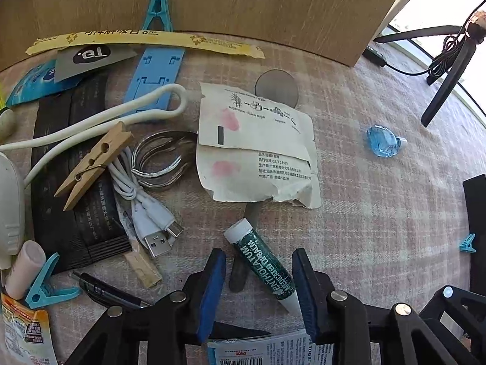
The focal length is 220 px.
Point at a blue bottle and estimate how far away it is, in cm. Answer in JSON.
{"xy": [384, 142], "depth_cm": 17.0}
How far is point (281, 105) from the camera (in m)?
0.143
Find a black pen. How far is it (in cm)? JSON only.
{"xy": [103, 293], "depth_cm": 9.3}
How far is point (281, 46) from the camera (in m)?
0.185
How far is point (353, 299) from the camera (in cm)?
7.5
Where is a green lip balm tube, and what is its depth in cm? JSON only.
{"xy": [258, 256], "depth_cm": 11.4}
